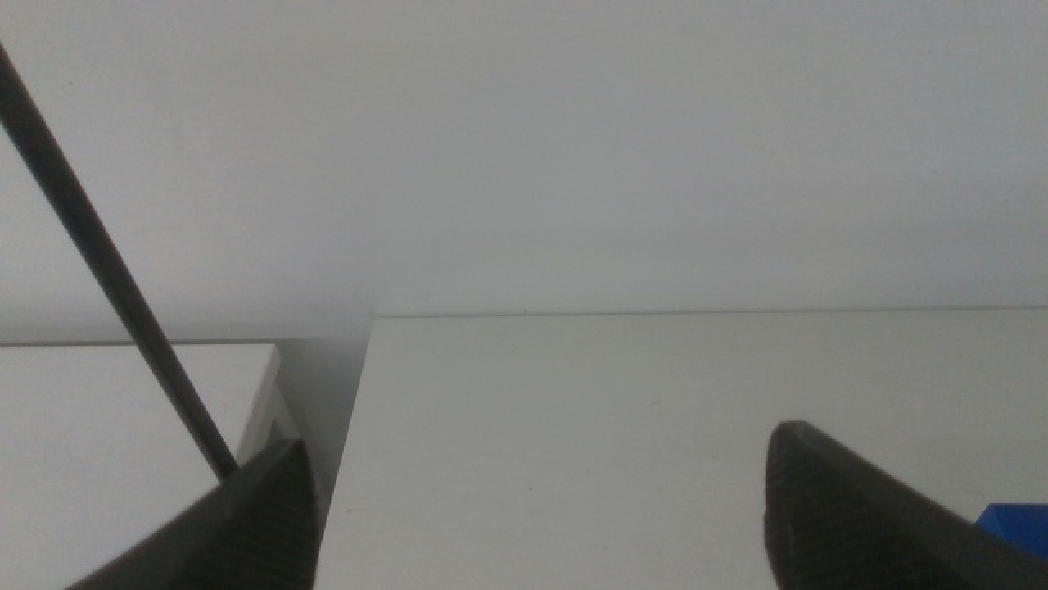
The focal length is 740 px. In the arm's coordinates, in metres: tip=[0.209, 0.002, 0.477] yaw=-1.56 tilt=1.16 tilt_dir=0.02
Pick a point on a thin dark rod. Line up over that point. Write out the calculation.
Thin dark rod: pixel (23, 122)
Where the gripper would land: below the picture
Gap right in the picture: about -0.225 m
Gap up in the picture: about 0.229 m
Picture right, in the arm's axes = (cos(yaw), sin(yaw)) = (cos(-1.56), sin(-1.56)) = (0.011, -1.000)
Picture up, in the arm's axes = (-sin(yaw), cos(yaw)) = (1.000, 0.011)
Move = gap right * picture right + gap up * picture up = -0.225 * (0.011, -1.000) + 0.229 * (1.000, 0.011) = (0.227, 0.228) m
Goal = tip + move = (0.209, 0.002) + (0.227, 0.228) = (0.436, 0.230) m
Length of the move = sqrt(0.227^2 + 0.228^2) = 0.322 m
Lined up before moving (within 0.02 m)? 0.322 >= 0.02, so no
